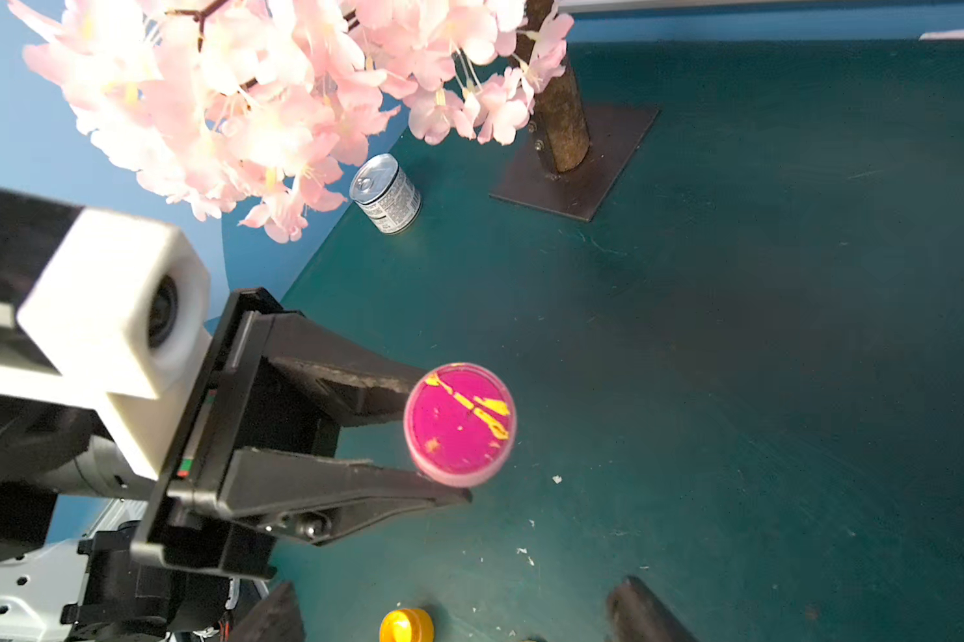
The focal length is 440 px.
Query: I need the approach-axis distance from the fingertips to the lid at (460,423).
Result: 0.048 metres.
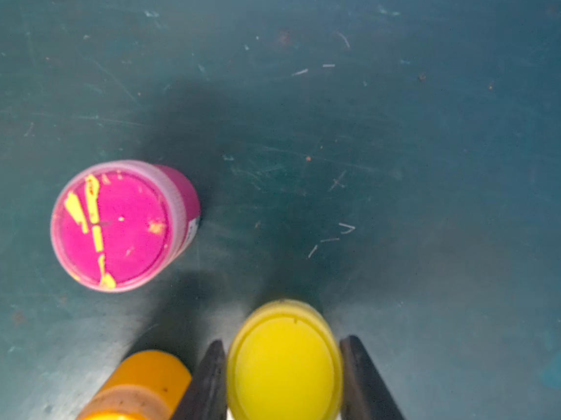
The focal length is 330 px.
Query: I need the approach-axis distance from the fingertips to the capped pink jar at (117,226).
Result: 0.011 metres.
